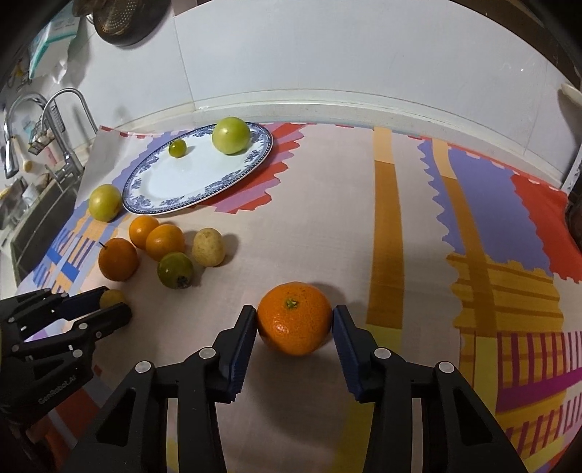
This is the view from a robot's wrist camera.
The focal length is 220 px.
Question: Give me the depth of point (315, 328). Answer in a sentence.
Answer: It's about 102 millimeters away.

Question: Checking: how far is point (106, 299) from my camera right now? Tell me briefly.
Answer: Depth: 127 millimeters.

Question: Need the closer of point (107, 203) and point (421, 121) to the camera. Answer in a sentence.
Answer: Point (107, 203) is the nearer one.

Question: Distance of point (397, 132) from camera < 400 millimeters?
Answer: yes

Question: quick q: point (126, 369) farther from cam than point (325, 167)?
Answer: no

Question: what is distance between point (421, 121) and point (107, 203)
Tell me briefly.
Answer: Roughly 422 millimeters in a straight line.

